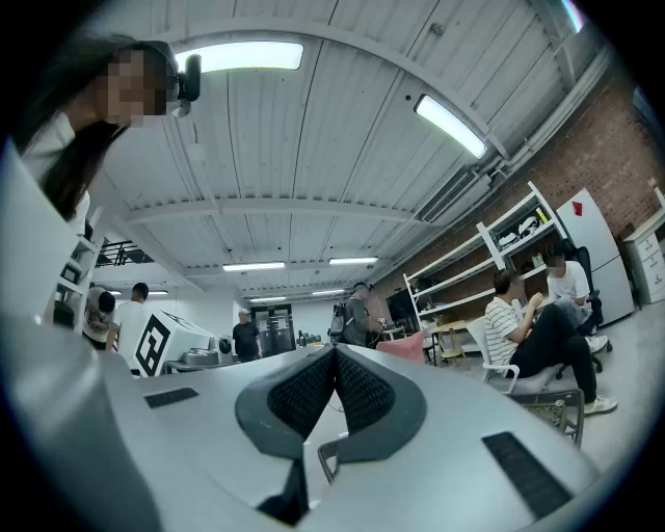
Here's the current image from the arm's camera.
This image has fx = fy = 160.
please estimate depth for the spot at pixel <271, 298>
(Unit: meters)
4.83m
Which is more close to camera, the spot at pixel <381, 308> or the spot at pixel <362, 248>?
the spot at pixel <362, 248>
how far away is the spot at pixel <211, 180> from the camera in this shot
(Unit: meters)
1.57m
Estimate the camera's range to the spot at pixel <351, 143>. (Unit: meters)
1.58m
